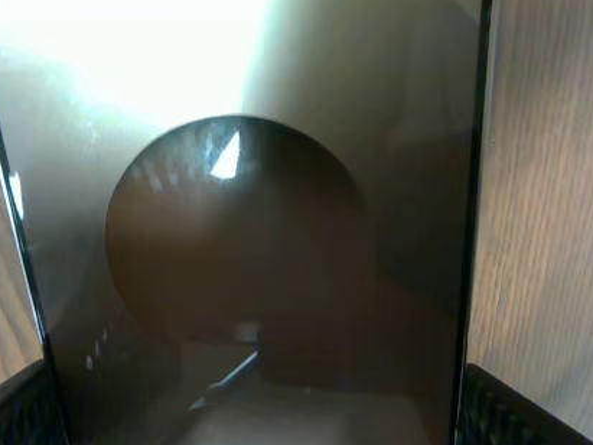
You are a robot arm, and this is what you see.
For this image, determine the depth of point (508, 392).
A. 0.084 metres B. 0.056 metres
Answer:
A
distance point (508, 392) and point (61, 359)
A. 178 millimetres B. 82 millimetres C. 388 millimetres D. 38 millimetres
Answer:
B
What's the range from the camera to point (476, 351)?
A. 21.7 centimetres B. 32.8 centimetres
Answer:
B
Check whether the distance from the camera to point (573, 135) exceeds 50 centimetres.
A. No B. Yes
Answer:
A
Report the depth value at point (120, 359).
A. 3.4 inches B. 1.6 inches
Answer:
A
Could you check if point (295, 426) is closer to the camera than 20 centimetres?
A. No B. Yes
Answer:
B
